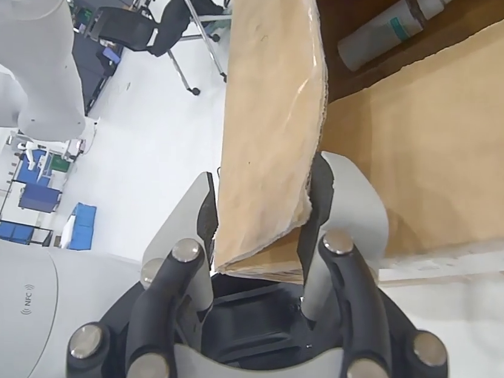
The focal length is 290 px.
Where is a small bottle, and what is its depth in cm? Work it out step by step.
Position in the image: (406, 17)
Edges: (393, 4), (413, 34)
Size in the image = sqrt((413 - 393)^2 + (34 - 4)^2) = 36 px
Real size: about 3.5 cm
Depth = focal length * real size / size in the image = 290 * 3.5 / 36 = 28.2 cm
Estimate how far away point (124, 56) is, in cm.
433.3
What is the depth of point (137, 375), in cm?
5.8
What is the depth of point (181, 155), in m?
2.103
